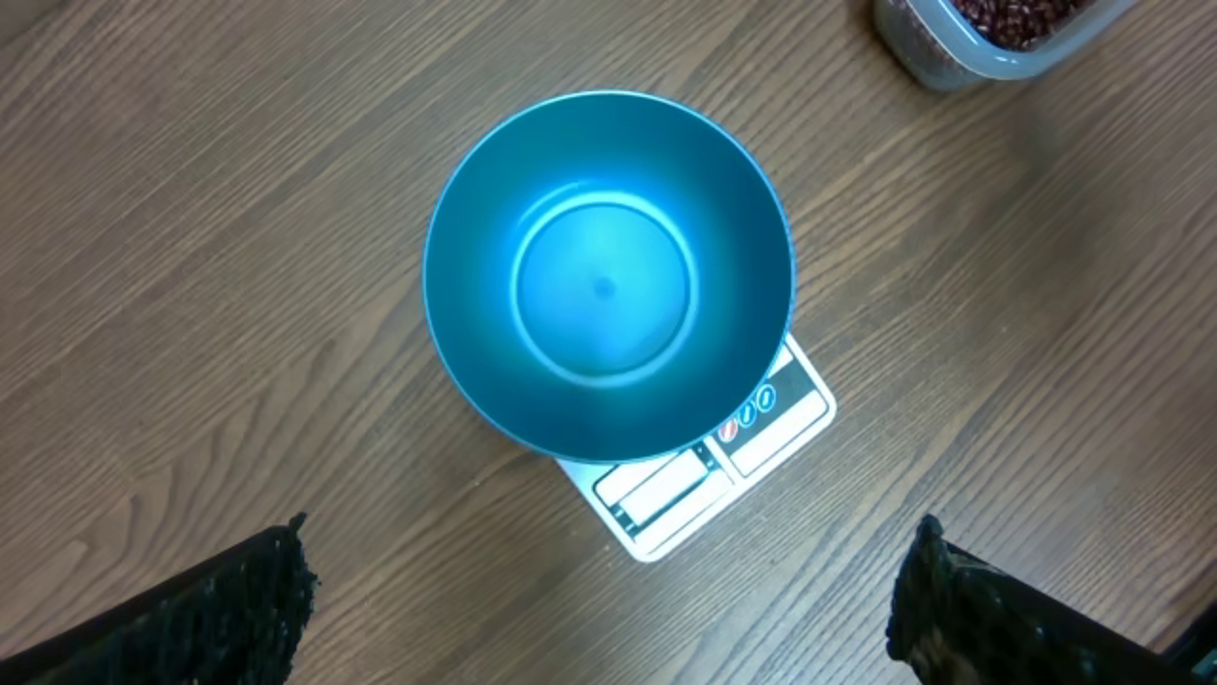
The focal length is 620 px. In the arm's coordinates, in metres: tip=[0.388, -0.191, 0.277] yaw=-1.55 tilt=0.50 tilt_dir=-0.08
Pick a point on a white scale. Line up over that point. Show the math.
White scale: at (656, 497)
Where the gripper would land: (583, 431)
Offset right in the image ≈ 0.045 m
Offset up in the image ≈ -0.045 m
Image right, in the arm's axes = (cos(yaw), sin(yaw)) = (cos(-1.55), sin(-1.55)) = (0.021, -1.000)
Image up, in the arm's axes = (-sin(yaw), cos(yaw)) = (1.000, 0.021)
Move = offset right · image right + offset up · image up = 0.045 · (0.021, -1.000) + (-0.045) · (1.000, 0.021) = (-0.044, -0.046) m
Goal = tip + move = (0.388, -0.191) + (-0.044, -0.046) = (0.344, -0.237) m
Distance to move = √((-0.044)² + (-0.046)²) = 0.064 m
Lined up before the move (within 0.02 m)? 0.064 ≥ 0.02, so no
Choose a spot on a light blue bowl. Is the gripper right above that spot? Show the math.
Light blue bowl: at (611, 255)
Where the gripper would land: (583, 431)
Offset right in the image ≈ 0.015 m
Offset up in the image ≈ 0.092 m
Image right, in the arm's axes = (cos(yaw), sin(yaw)) = (cos(-1.55), sin(-1.55)) = (0.021, -1.000)
Image up, in the arm's axes = (-sin(yaw), cos(yaw)) = (1.000, 0.021)
Move = offset right · image right + offset up · image up = 0.015 · (0.021, -1.000) + 0.092 · (1.000, 0.021) = (0.092, -0.013) m
Goal = tip + move = (0.388, -0.191) + (0.092, -0.013) = (0.480, -0.204) m
Distance to move = √(0.092² + (-0.013)²) = 0.093 m
Lined up (within 0.02 m)? 0.093 ≥ 0.02, so no
